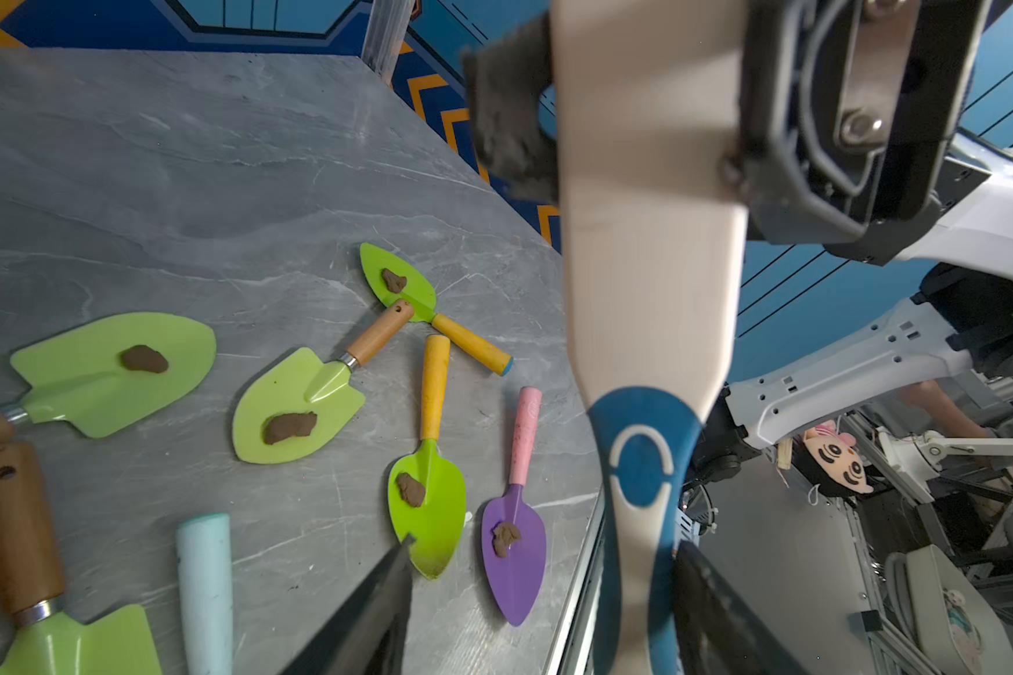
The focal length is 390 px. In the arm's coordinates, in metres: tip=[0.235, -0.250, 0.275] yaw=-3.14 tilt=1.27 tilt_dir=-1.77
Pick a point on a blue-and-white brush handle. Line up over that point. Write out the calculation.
Blue-and-white brush handle: pixel (645, 361)
Spot straight below the gripper: (545, 562)
Gap right in the image ≈ -0.009 m (as if seen from straight overhead; perspective puts the point's pixel right of the landing spot)
Gap up in the image ≈ 0.021 m
Image right, in the arm's axes = (cos(yaw), sin(yaw)) = (cos(-3.14), sin(-3.14)) = (-1.000, -0.002)
Image up, in the arm's axes = (-sin(yaw), cos(yaw)) = (0.002, -1.000)
Move = gap right · image right + gap up · image up = -0.009 · (-1.000, -0.002) + 0.021 · (0.002, -1.000) = (0.009, -0.021) m
Target = tip + move = (0.235, -0.250) + (0.009, -0.021) = (0.244, -0.271) m
Distance to move = √(0.009² + (-0.021)²) = 0.023 m
Lined up before moving (within 0.02 m)? 0.023 ≥ 0.02, so no
